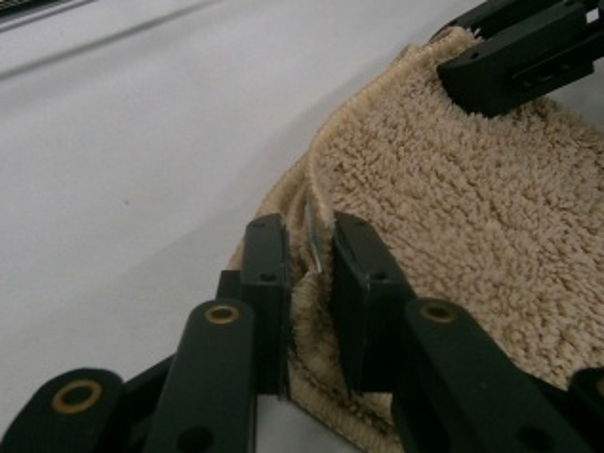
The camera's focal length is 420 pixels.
The nearer to the camera, of the spot at <242, 21> and the spot at <12, 356>, is the spot at <12, 356>.
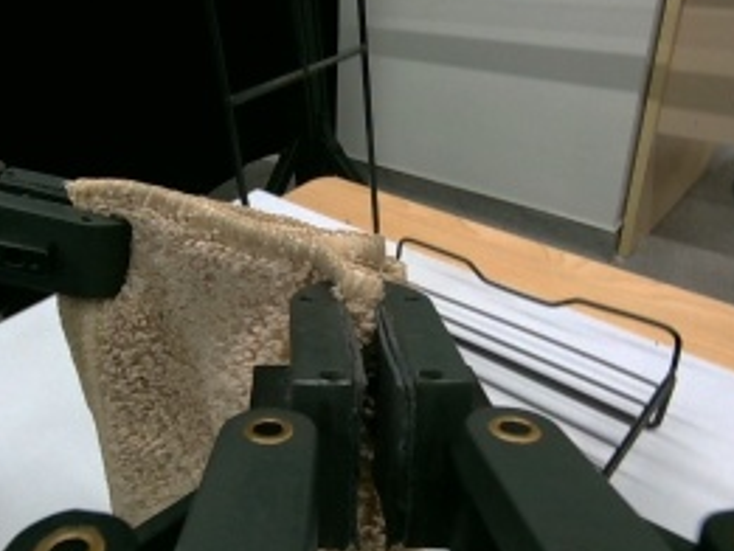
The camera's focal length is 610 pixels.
The nearer to the camera, of the spot at <608, 380> and the spot at <336, 307>, is the spot at <336, 307>.
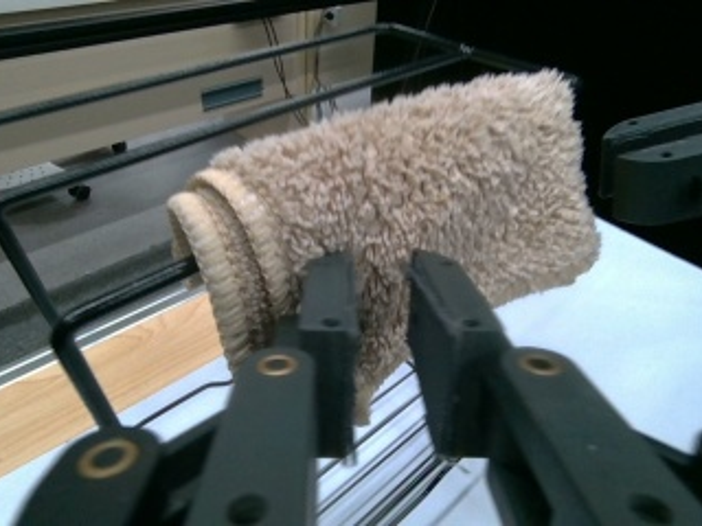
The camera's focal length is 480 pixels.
The nearer to the camera, of the spot at <36, 207> and the spot at <27, 446>, is the spot at <27, 446>.
